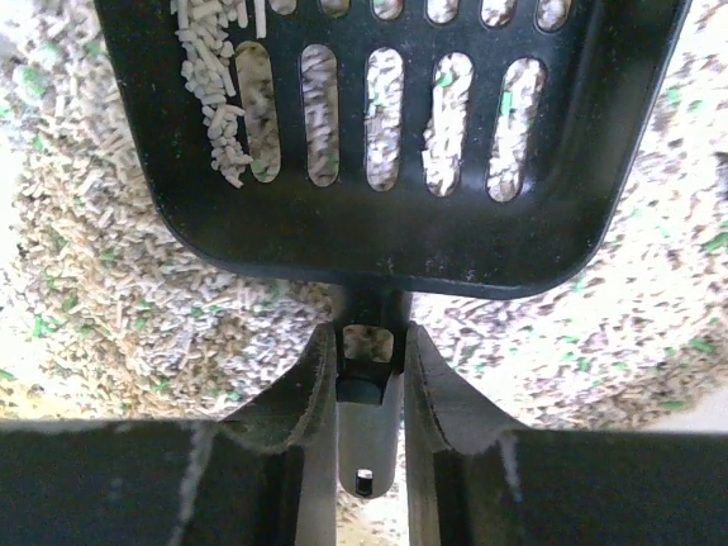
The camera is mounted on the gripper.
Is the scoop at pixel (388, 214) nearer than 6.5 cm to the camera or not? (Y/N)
N
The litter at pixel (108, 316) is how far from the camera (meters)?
0.165 m or so.
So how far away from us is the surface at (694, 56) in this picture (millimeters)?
108 mm, roughly.
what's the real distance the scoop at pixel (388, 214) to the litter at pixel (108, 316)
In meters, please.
It comes to 0.102 m.
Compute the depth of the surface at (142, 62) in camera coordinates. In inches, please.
Roughly 4.5 in.
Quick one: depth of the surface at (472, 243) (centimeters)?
12.5 cm.
